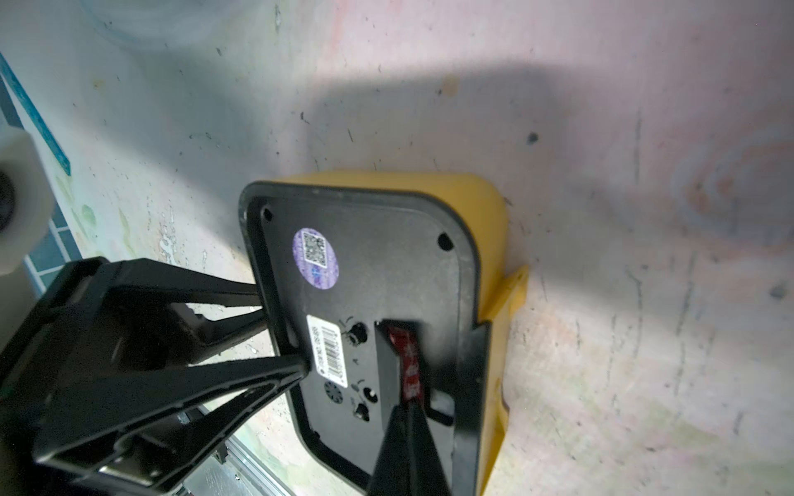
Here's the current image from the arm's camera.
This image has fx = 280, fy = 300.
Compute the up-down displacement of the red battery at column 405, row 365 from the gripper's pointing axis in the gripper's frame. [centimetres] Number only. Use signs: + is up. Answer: 1.8
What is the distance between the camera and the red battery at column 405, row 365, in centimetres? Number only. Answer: 9.1
